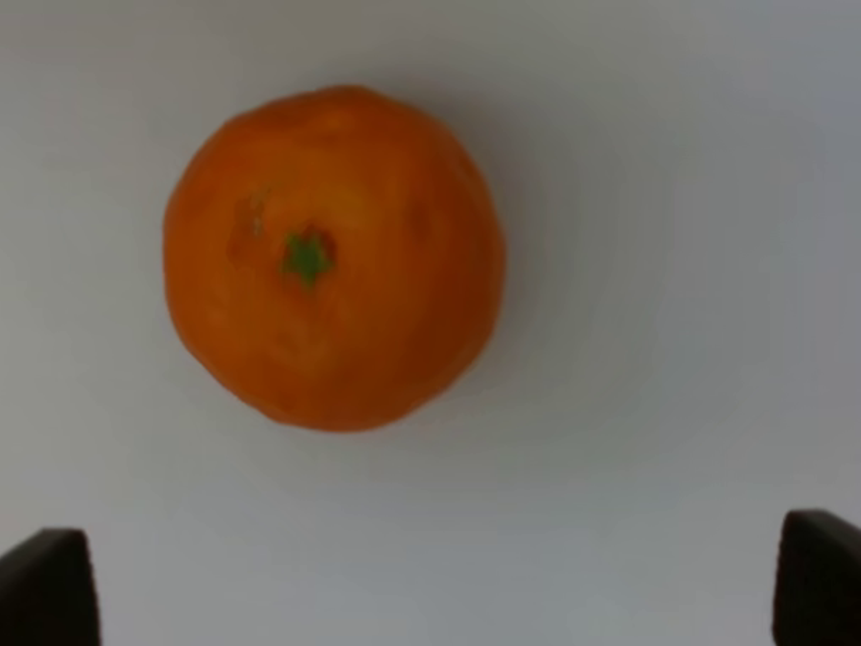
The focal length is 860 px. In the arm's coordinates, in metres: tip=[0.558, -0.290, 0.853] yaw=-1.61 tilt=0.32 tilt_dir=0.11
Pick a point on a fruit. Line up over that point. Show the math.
Fruit: at (336, 244)
Spot straight below the gripper: (424, 425)
Gap right in the picture ≈ -0.019 m
Gap up in the picture ≈ 0.045 m
Picture right, in the arm's axes = (cos(yaw), sin(yaw)) = (cos(-1.61), sin(-1.61)) = (-0.039, -0.999)
Picture up, in the arm's axes = (-sin(yaw), cos(yaw)) = (0.999, -0.039)
Move = gap right × picture right + gap up × picture up = -0.019 × (-0.039, -0.999) + 0.045 × (0.999, -0.039) = (0.046, 0.017) m
New position = tip + move = (0.558, -0.290) + (0.046, 0.017) = (0.604, -0.273) m
Length of the move = √(0.046² + 0.017²) = 0.049 m
Lined up before the move (within 0.02 m)? 0.049 ≥ 0.02, so no
